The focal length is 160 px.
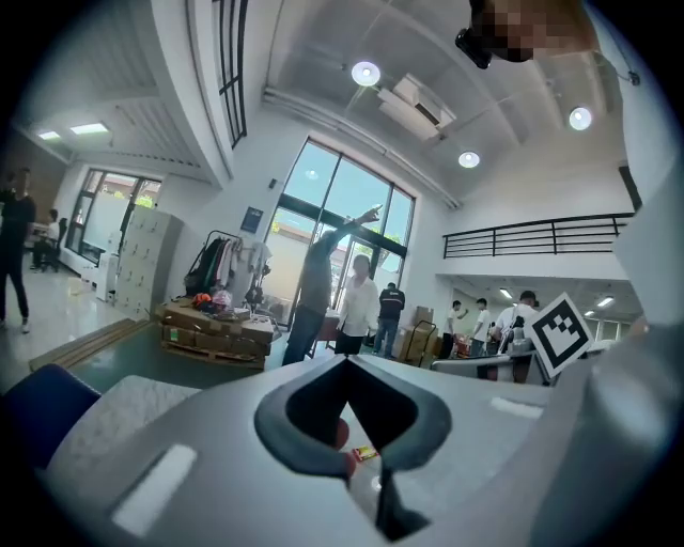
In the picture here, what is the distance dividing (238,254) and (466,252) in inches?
203.55

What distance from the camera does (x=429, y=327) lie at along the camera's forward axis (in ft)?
12.946

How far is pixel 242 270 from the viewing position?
2.380 meters

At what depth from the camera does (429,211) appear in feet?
13.759

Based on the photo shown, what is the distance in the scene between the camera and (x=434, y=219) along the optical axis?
4276 mm

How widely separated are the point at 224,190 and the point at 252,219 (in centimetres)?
78.3

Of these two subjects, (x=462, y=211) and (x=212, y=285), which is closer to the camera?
(x=212, y=285)

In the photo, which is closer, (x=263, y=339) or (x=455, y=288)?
(x=263, y=339)

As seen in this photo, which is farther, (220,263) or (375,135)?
(375,135)

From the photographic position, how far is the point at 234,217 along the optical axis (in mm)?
2435

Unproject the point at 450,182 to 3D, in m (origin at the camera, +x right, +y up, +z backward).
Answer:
(3.587, 3.213, -4.415)

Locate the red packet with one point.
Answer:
(364,454)

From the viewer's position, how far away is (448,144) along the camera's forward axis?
3182mm

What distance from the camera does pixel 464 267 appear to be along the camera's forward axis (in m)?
3.642

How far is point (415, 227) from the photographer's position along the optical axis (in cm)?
409.3

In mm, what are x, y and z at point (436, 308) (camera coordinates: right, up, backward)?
(2765, -935, -4413)

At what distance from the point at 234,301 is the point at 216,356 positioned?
116.3 cm

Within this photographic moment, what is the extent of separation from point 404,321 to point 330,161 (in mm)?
4340
